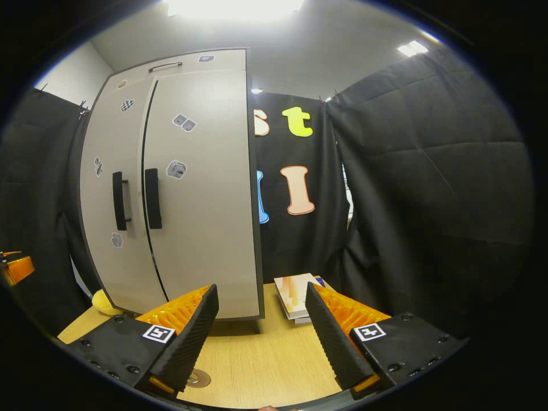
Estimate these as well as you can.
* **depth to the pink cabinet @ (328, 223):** not in frame
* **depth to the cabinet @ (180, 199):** 32.9 cm
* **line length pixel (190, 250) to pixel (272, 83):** 142.9 cm
